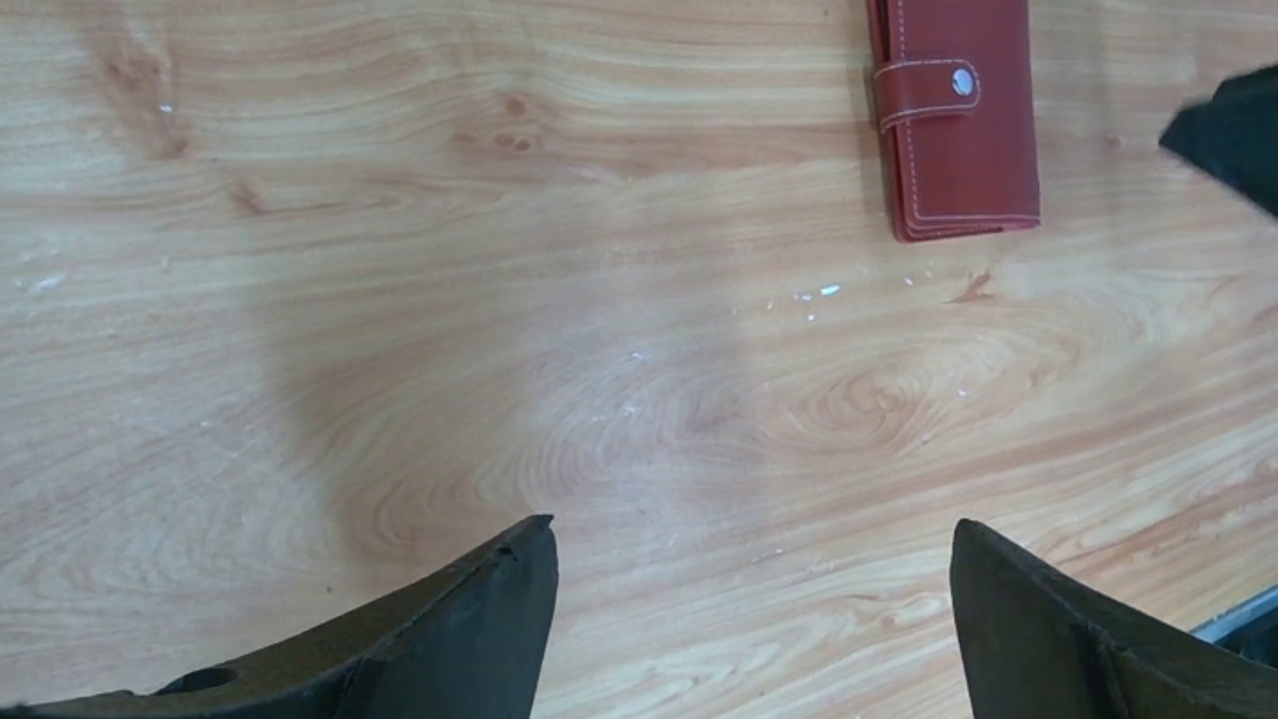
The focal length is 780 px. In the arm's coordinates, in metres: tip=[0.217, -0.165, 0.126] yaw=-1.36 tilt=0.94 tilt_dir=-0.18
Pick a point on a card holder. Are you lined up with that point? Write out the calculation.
Card holder: pixel (949, 44)
Going straight down, the gripper lands at: (579, 477)
Offset right in the image ≈ 0.131 m
Offset up in the image ≈ 0.160 m
Image right, in the arm's axes = (cos(yaw), sin(yaw)) = (cos(-1.36), sin(-1.36)) = (0.209, -0.978)
Image up, in the arm's axes = (-sin(yaw), cos(yaw)) = (0.978, 0.209)
Move = offset right × image right + offset up × image up = 0.131 × (0.209, -0.978) + 0.160 × (0.978, 0.209) = (0.184, -0.095) m
Goal = tip + move = (0.217, -0.165) + (0.184, -0.095) = (0.401, -0.260) m
Length of the move = √(0.184² + (-0.095)²) = 0.207 m
Lined up (within 0.02 m)? 0.207 ≥ 0.02, so no
